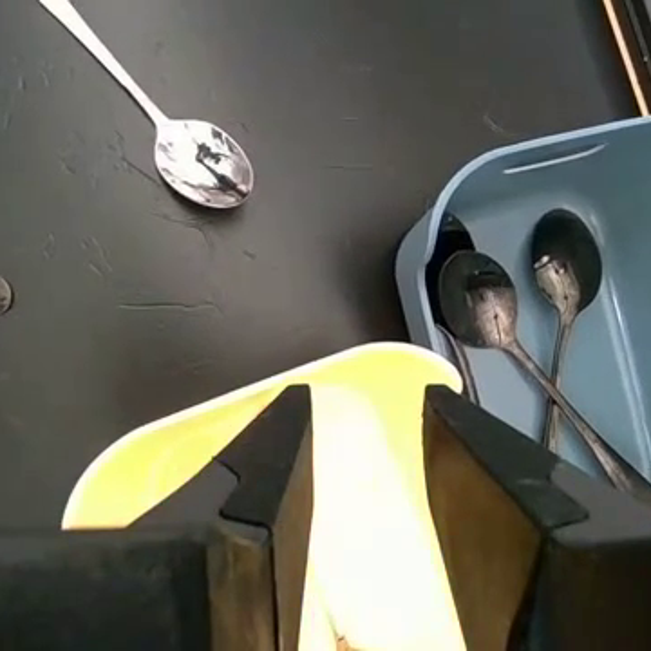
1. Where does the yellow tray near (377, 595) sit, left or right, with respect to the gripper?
right
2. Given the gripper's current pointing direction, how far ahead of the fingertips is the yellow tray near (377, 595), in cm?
11.6 centimeters
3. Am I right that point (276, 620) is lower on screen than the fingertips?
yes
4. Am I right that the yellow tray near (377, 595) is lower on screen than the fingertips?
yes
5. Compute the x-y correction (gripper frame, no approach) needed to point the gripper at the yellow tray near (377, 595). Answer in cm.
1.9 centimeters right; 15.9 centimeters down
